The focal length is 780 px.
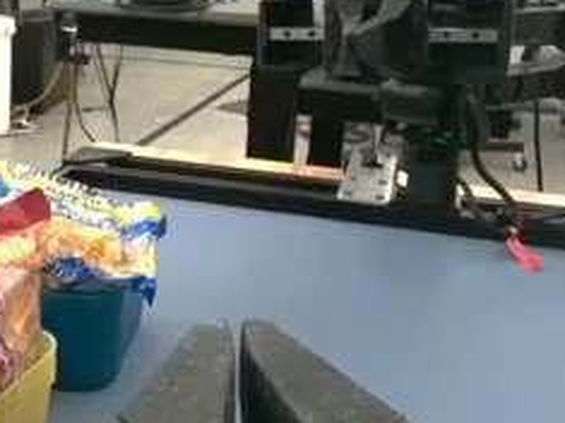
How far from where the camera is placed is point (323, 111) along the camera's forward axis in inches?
46.21

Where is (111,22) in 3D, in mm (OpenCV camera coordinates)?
(-271, -298, 1207)

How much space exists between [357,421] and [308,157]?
44.87 inches

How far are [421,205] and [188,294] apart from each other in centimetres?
27.8

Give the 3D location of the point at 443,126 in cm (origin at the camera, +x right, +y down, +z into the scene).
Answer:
(14.2, -7.7, 73.3)

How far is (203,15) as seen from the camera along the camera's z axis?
1.183m

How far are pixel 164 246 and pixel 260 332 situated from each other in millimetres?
580

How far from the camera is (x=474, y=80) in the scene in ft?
1.930

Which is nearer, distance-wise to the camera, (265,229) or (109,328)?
(109,328)

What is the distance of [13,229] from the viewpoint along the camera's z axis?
33.5cm

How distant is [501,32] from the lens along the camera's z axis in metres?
0.569

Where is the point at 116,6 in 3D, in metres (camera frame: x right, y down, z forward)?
(-0.267, -0.330, 1.225)

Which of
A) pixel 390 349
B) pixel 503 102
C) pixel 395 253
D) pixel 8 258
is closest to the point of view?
pixel 8 258

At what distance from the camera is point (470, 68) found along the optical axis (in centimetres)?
58.4

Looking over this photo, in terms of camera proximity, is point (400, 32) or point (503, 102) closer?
point (400, 32)

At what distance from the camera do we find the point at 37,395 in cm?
36.0

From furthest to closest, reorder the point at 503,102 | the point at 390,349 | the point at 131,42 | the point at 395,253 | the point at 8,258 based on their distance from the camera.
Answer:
the point at 131,42, the point at 503,102, the point at 395,253, the point at 390,349, the point at 8,258

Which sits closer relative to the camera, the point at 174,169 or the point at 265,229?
the point at 265,229

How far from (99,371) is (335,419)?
391 mm

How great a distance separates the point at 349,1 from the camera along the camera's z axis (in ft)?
1.910

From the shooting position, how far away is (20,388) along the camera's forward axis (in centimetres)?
33.9

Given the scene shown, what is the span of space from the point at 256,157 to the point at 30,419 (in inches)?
35.60

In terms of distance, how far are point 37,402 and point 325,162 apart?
2.944 ft
